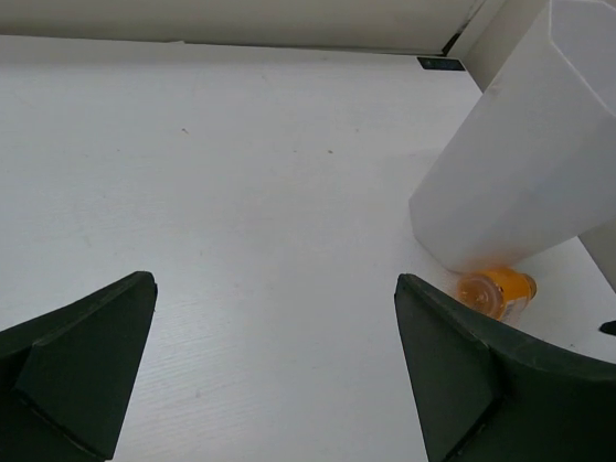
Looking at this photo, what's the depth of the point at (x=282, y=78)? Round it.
About 0.67 m.
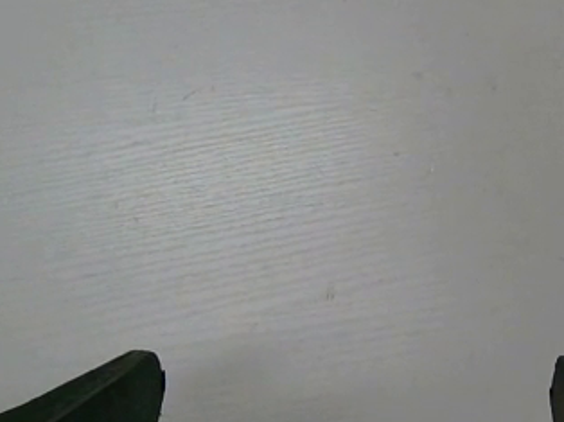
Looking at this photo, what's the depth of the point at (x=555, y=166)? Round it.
About 0.36 m.
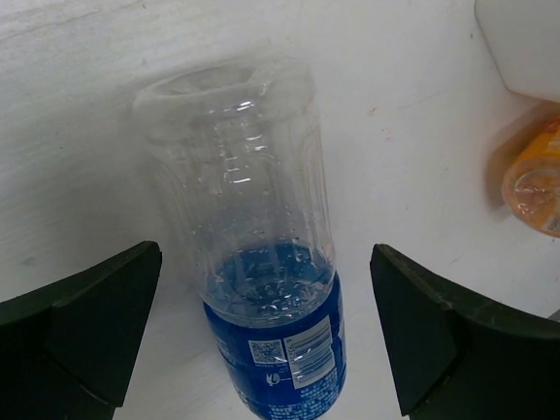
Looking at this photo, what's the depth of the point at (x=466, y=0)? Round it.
About 0.21 m.
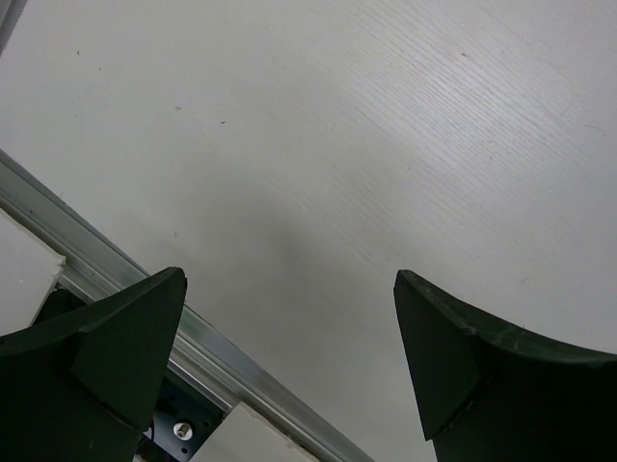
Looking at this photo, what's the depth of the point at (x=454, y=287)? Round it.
About 0.29 m.
